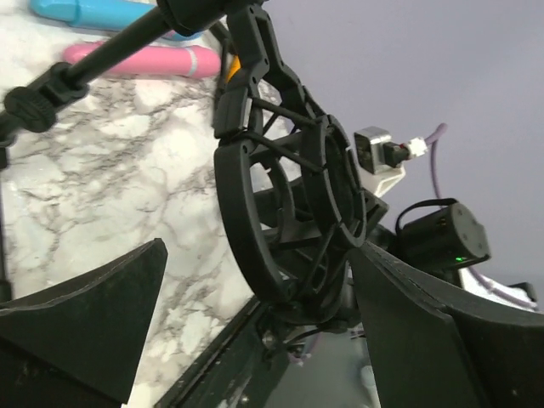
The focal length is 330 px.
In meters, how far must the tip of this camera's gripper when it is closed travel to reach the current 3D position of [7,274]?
0.228

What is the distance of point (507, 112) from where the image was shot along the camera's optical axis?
0.628 m

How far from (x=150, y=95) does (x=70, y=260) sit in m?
0.231

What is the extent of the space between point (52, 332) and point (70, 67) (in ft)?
0.452

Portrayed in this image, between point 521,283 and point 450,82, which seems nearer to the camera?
point 521,283

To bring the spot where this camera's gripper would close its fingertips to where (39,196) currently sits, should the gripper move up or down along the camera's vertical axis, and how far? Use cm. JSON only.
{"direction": "up", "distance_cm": 2.9}

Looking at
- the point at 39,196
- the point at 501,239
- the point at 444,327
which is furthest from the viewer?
the point at 501,239

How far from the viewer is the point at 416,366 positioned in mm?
84

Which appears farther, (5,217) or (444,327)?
(5,217)

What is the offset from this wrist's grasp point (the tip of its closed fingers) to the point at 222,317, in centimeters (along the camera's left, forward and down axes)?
(6.7, 31.8, 13.5)

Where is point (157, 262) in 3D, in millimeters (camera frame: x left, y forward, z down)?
(49, 140, 23)

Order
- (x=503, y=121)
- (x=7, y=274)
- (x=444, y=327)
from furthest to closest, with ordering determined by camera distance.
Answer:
(x=503, y=121) → (x=7, y=274) → (x=444, y=327)

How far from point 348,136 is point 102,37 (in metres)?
0.537

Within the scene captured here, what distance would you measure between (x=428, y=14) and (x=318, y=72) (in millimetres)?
239

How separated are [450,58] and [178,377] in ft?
2.345

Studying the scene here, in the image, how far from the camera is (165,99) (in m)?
0.449

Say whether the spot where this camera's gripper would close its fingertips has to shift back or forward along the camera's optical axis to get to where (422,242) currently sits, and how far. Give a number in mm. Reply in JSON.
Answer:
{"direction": "forward", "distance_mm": 182}

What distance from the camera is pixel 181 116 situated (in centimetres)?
47.1

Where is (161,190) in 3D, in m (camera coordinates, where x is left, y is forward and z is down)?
(0.141, 0.413, -0.021)

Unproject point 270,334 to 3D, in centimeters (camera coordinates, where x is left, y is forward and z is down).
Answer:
(0.6, 54.4, 20.7)

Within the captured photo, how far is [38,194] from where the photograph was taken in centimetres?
28.9

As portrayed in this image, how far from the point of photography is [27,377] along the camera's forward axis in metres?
0.066

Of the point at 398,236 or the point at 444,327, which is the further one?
the point at 398,236

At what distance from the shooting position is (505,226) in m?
0.693

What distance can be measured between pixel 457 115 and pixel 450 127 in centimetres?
2.6

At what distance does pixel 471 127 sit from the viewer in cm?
66.2

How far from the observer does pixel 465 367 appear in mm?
63
